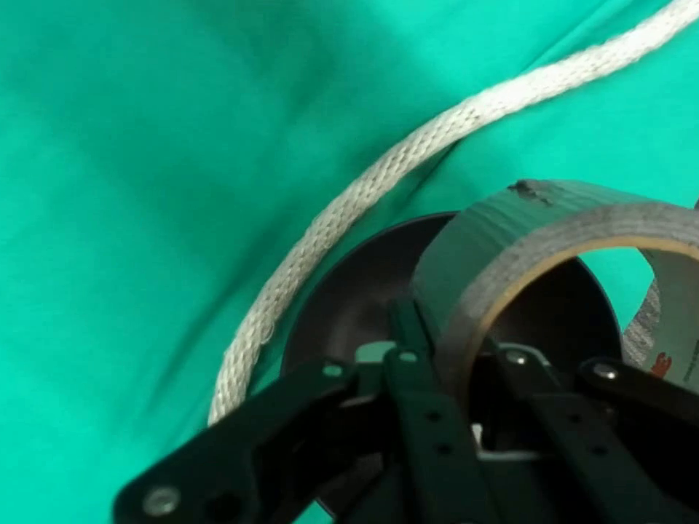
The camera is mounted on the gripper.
Looking at this photo, what's the depth of the spot at pixel 257,193? Report lengths in millimetres. A rough figure will do. Answer: 280 mm
the depth at the spot at pixel 670,94? Report lengths in millimetres. A rough figure will do. Answer: 323 mm
Measured from the camera, is the spot at pixel 223,424 farther than the spot at pixel 653,61? Write 1 for yes and 0 for no. Answer: 0
Based on this photo, what's the distance between the spot at pixel 257,193 and the spot at pixel 670,94? Report lengths in millimetres. A rough figure will do. Answer: 251 mm
Next, the distance between the spot at pixel 223,424 and the spot at pixel 407,54. Report lengths in millimetres. A rough figure will do. Answer: 241 mm
What distance is the spot at pixel 407,54 from the camera at? Report lengths in millimetres. A rough figure will do. Answer: 287 mm
How far back from the lens is the spot at pixel 373,193? Report lengths in millimetres. A rough figure will do. Answer: 278 mm
